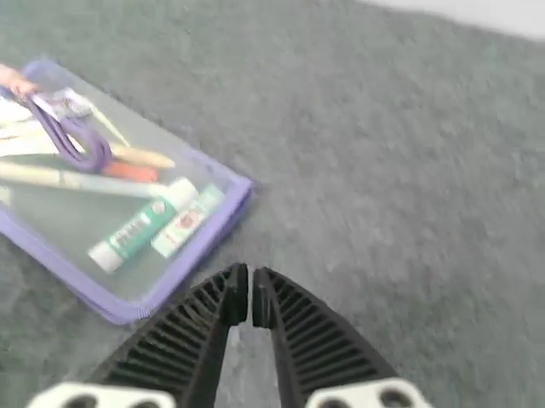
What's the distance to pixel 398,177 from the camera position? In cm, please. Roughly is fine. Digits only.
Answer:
32
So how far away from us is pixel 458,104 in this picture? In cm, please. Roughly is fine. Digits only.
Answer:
37
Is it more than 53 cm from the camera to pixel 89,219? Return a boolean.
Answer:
false
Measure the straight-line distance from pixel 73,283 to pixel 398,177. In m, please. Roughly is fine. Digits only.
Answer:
0.25
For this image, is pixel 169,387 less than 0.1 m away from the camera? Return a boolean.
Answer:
true
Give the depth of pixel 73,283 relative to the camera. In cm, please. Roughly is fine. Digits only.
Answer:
25
